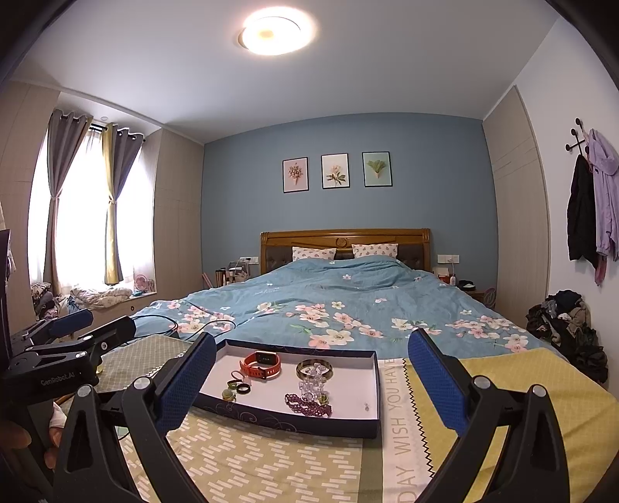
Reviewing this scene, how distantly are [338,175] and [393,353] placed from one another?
2209 mm

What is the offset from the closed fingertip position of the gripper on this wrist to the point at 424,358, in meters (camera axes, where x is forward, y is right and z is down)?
(-0.039, 0.049, 0.003)

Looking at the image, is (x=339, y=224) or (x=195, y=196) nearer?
(x=339, y=224)

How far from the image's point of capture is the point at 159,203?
2.19 m

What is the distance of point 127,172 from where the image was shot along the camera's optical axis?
6.354 feet

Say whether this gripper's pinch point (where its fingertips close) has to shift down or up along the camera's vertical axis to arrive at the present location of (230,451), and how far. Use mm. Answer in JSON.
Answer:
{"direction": "down", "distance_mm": 167}

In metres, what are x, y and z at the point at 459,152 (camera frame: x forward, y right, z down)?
(2.030, 1.646, -1.281)

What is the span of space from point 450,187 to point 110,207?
11.994 feet

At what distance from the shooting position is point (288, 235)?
2.54 m

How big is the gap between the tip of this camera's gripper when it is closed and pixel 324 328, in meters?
0.64

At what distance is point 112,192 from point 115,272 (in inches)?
34.08

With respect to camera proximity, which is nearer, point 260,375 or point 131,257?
point 260,375

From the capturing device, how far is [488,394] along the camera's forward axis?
0.177ft

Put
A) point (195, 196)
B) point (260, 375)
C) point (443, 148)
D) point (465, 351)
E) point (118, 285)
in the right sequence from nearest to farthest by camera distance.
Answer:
point (260, 375), point (465, 351), point (118, 285), point (443, 148), point (195, 196)

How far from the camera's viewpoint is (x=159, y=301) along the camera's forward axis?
3.649 feet

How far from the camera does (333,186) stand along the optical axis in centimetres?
244.1

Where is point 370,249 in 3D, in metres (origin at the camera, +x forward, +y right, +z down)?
(2.167, 0.554, -0.175)

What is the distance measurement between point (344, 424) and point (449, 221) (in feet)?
8.18

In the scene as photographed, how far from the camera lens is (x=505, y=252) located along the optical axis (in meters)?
1.88

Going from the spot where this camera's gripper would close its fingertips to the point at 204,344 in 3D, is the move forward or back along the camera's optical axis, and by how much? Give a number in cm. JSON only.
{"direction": "back", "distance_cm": 3.5}

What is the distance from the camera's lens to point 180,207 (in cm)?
252.0

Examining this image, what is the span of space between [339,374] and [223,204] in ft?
9.47

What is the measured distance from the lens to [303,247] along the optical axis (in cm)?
247.3

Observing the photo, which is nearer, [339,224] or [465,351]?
[465,351]

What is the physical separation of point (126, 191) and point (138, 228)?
462mm

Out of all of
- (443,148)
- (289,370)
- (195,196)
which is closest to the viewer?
(289,370)

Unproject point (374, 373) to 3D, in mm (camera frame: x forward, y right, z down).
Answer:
(358, 106, 175)
